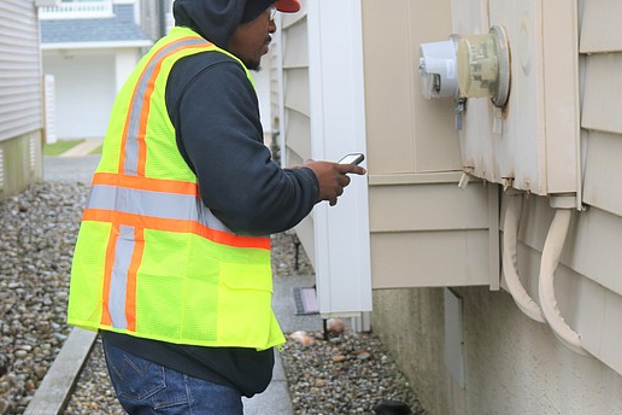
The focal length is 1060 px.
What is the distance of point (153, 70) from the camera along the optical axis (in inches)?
95.3

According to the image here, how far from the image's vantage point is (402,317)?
5.70 meters

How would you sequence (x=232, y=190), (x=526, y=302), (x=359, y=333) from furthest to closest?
(x=359, y=333) > (x=526, y=302) > (x=232, y=190)

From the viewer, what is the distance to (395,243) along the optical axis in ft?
11.3

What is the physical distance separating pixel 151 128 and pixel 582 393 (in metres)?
1.33

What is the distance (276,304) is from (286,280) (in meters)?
0.77

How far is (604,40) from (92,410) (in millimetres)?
3812

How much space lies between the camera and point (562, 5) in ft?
8.30

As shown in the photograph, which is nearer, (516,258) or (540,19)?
(540,19)

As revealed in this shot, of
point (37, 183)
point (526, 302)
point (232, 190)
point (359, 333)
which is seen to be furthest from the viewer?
point (37, 183)

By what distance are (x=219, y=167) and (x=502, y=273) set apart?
1361 millimetres

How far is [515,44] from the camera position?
2.70 meters

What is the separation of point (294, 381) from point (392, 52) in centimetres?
293

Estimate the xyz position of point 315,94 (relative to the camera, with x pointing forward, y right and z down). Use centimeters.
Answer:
(340, 1, -36)

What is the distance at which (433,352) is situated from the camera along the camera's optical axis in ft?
16.0

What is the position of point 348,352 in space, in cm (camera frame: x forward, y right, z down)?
(642, 23, 87)

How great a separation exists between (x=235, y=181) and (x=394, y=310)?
3761 millimetres

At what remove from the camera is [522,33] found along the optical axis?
2629mm

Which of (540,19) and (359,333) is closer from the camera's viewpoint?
(540,19)

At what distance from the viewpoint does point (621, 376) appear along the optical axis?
8.26 ft

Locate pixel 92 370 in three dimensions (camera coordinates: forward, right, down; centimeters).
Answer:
(619, -128, 95)

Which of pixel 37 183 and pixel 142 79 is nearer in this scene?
pixel 142 79

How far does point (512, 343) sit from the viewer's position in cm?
351
